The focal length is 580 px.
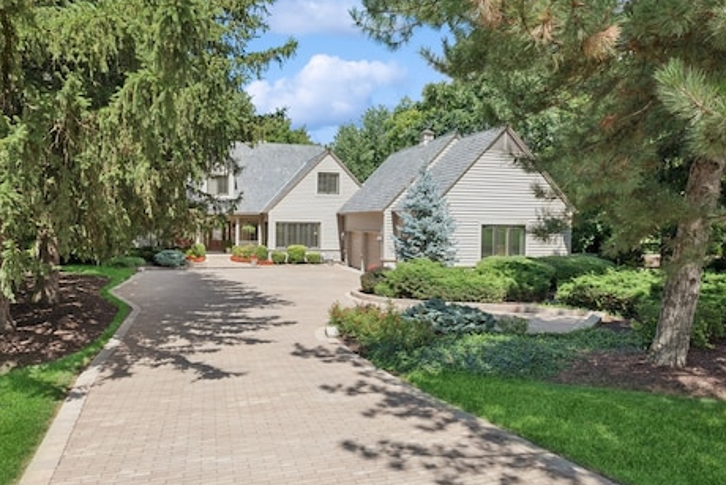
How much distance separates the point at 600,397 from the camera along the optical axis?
26.5 ft

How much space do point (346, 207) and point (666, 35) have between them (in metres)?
27.3

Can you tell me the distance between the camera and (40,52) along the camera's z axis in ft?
27.1

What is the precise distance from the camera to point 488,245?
2608cm

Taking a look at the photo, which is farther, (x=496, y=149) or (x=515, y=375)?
(x=496, y=149)

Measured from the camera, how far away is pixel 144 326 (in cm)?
1350

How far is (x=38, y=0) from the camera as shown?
8.65 meters

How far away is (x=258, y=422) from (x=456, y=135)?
24081 mm

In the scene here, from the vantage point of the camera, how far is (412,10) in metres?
6.77

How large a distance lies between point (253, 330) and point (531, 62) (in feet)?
30.3

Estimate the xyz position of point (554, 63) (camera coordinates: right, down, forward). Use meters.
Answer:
(1.87, -1.75, 5.73)

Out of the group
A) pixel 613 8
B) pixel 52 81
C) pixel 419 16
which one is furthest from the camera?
pixel 52 81

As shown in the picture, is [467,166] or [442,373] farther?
[467,166]

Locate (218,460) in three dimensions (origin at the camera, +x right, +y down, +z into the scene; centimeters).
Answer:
(-149, 223, 592)

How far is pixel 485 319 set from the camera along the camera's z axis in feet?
41.3

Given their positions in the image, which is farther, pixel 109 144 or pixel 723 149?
pixel 109 144

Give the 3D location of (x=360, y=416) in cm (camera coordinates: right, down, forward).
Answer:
(-4, 218, 733)

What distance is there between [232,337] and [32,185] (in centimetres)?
584

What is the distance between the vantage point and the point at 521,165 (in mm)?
9889

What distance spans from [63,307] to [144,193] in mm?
7836

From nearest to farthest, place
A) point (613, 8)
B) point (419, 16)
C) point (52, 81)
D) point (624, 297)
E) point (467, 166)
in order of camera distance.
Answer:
1. point (613, 8)
2. point (419, 16)
3. point (52, 81)
4. point (624, 297)
5. point (467, 166)

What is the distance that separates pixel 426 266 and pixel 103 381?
11477mm

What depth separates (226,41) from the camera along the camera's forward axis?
13739mm
